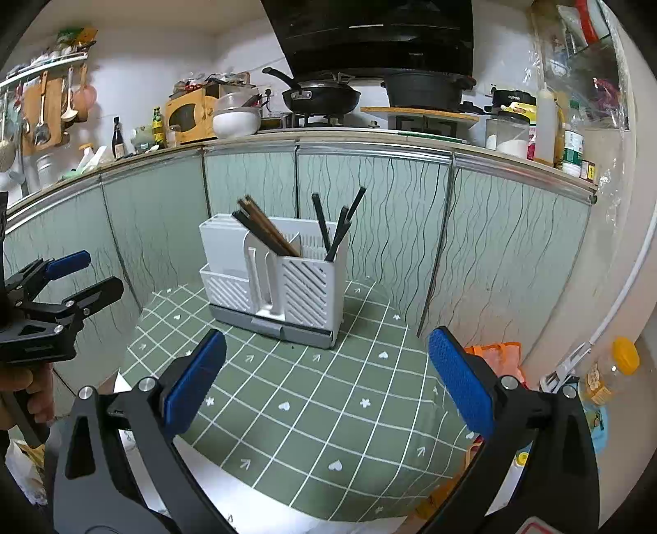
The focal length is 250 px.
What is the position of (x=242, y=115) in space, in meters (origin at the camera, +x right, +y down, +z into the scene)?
(-0.298, -0.523, 0.753)

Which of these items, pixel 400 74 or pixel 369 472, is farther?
pixel 400 74

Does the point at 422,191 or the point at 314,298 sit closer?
the point at 314,298

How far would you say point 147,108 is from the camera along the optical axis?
941 millimetres

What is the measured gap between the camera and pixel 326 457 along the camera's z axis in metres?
0.235

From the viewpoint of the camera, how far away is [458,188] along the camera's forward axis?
54.5cm

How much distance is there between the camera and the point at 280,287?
36.2 cm

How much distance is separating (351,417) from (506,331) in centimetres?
63.8

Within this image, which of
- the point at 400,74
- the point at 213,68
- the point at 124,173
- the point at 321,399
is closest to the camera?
the point at 321,399

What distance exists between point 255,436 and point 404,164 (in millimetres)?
648

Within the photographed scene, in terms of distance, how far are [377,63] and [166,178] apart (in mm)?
1022

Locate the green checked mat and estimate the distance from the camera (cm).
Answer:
[312,411], 29.4 cm

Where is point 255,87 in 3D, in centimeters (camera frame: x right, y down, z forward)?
(-40.4, -100.5, 116.1)

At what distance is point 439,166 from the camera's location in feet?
1.821

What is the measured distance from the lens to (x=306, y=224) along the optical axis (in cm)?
39.0

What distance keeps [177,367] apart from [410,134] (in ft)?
2.332

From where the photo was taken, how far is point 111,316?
630 millimetres

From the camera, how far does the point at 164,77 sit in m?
0.944
